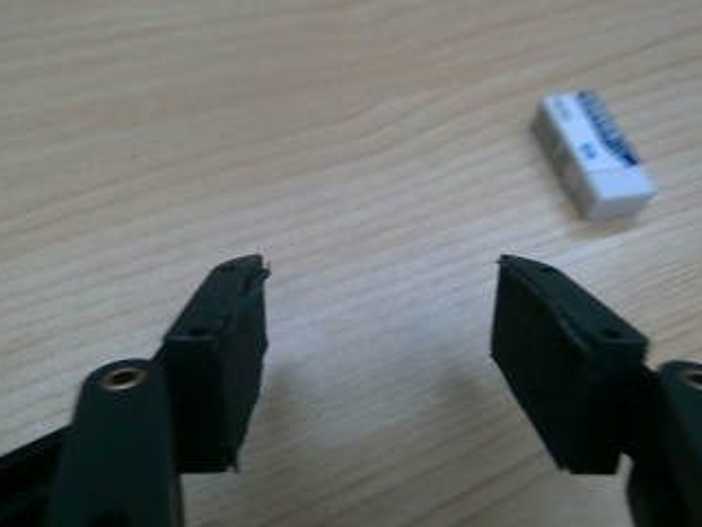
### What's the z-distance of the white eraser from the camera?
0.134 m

### Judging by the image, how wide do you think the white eraser is?
0.021 m

### Estimate the physical length of the white eraser from the picture.
0.044 m

